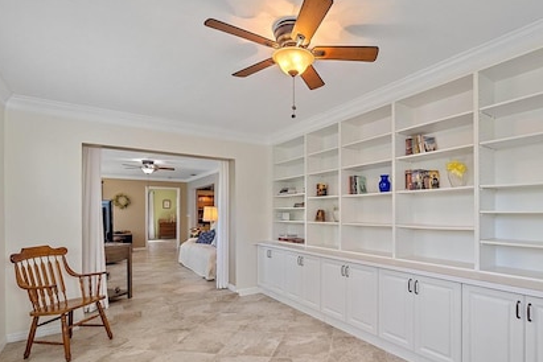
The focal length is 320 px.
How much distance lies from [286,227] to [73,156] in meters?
2.87

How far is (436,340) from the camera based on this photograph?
2219mm

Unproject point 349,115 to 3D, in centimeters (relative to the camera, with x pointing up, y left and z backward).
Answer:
(73, -91, -361)

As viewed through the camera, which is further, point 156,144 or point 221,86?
point 156,144

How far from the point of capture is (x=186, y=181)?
37.9 ft

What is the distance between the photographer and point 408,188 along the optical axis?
2935mm

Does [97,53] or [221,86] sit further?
[221,86]

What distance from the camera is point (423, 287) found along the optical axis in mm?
2355

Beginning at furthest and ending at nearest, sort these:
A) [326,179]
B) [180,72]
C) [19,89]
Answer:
[326,179] > [19,89] > [180,72]

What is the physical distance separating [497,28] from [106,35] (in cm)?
259

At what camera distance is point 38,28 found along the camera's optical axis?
7.93ft

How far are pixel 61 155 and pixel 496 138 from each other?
4.36 m

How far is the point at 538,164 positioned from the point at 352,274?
1.87 meters

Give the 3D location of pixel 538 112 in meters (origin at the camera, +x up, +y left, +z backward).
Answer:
(0.51, -2.02, -2.17)

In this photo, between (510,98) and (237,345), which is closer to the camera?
(510,98)

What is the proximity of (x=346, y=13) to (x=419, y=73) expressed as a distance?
1.09 m

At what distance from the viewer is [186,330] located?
138 inches

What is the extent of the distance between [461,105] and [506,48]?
66cm

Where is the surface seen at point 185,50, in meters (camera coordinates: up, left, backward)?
(0.94, 0.59, -2.56)

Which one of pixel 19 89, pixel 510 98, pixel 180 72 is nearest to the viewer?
pixel 510 98

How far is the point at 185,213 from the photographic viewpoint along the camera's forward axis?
1142cm

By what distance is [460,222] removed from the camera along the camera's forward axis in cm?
266

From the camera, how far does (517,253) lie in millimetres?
2192
